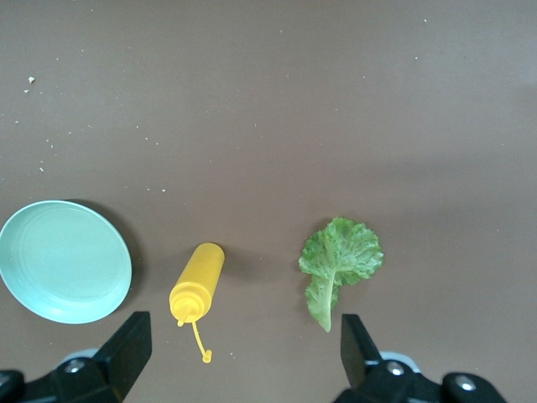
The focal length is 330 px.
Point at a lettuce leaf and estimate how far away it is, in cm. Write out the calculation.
Pixel: (341, 255)
Edges: (307, 299), (365, 226)
Apparent size = sqrt((365 - 307)^2 + (299 - 226)^2) = 93 px
Real size: about 14.3 cm
Depth = focal length * real size / apparent size = 330 * 14.3 / 93 = 50.7 cm
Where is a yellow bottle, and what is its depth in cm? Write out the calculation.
Pixel: (190, 295)
Edges: (169, 297), (211, 303)
Apparent size = sqrt((211 - 169)^2 + (303 - 297)^2) = 42 px
Real size: about 4.6 cm
Depth = focal length * real size / apparent size = 330 * 4.6 / 42 = 36.1 cm
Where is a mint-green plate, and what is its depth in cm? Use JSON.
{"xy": [65, 268], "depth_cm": 50.1}
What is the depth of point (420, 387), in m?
0.100
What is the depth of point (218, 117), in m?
0.448
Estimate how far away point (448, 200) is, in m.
0.476
